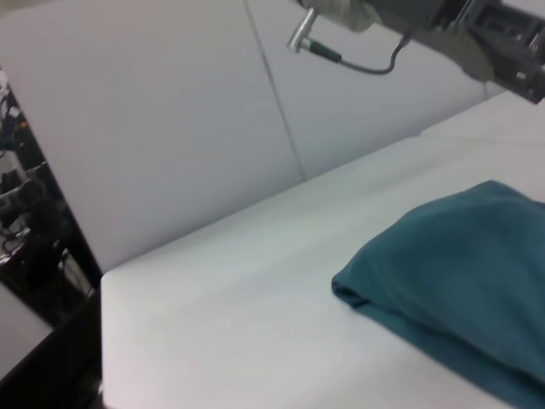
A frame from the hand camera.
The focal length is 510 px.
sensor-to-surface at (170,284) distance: 68 centimeters
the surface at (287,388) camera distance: 38 centimeters
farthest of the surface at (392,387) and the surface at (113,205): the surface at (113,205)
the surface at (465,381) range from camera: 34 centimeters
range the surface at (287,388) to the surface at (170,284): 34 centimeters
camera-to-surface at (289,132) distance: 96 centimeters
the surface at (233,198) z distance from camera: 95 centimeters
